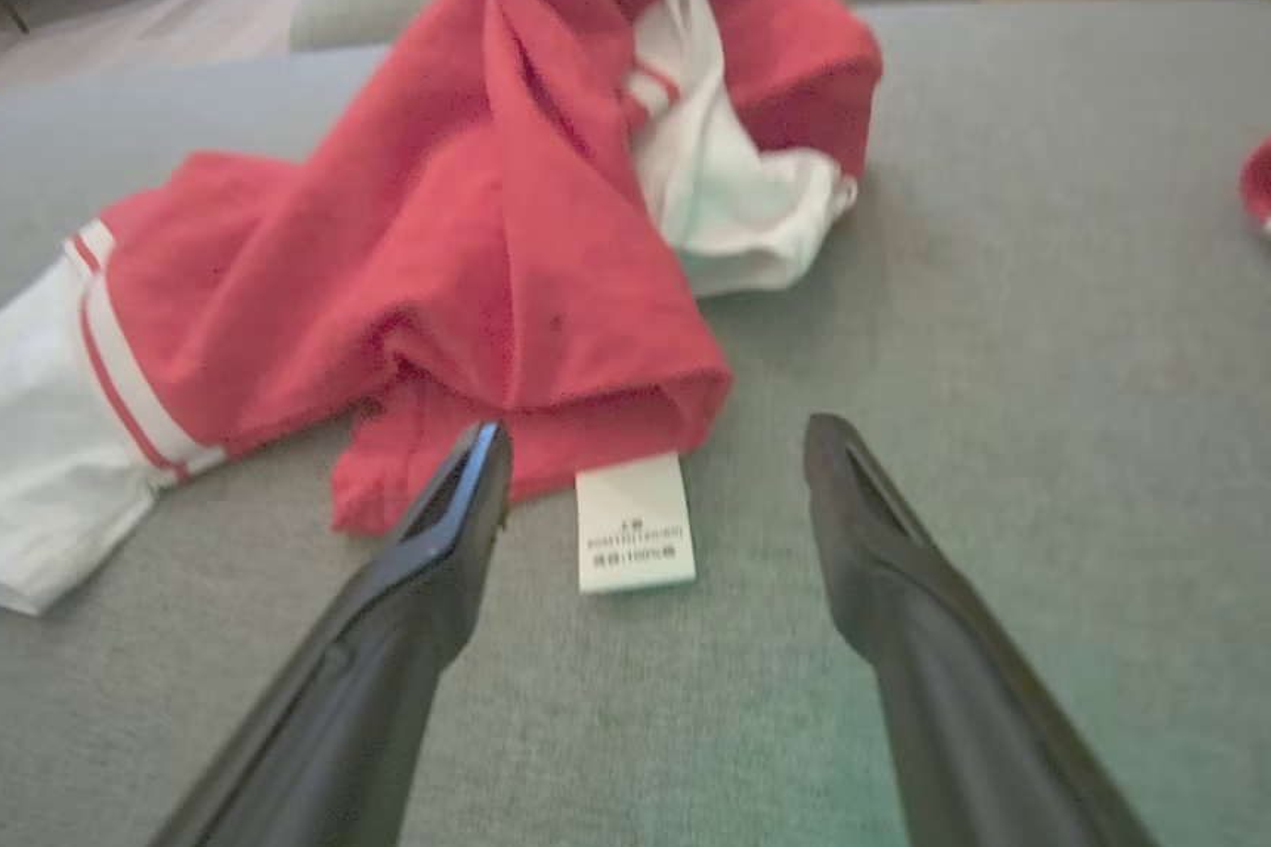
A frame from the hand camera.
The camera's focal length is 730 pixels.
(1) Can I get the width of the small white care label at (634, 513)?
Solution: roughly 2.6 cm
